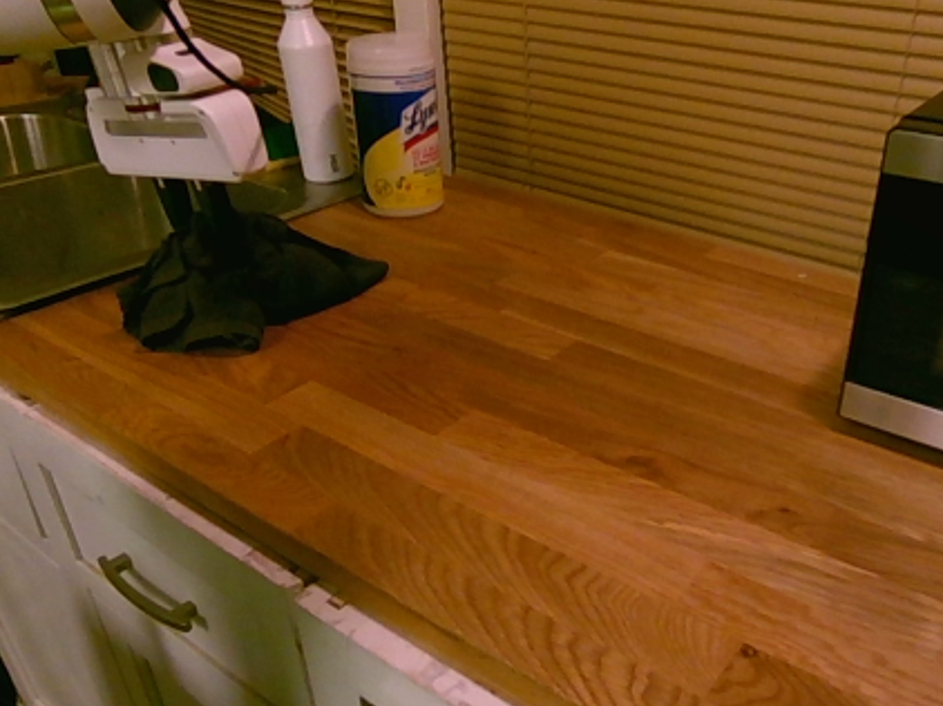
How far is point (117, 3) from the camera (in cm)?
64.4
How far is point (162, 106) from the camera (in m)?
0.76
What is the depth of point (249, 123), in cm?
76.5
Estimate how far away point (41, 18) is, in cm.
64.2
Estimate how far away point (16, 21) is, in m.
0.64
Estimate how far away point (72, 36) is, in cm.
66.2
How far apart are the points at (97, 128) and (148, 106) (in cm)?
10.4
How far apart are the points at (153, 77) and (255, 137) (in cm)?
9.1
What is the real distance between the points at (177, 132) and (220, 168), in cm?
5.5
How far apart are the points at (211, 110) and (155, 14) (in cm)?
8.3
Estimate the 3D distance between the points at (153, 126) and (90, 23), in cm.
14.9
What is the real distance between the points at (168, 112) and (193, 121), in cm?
2.5
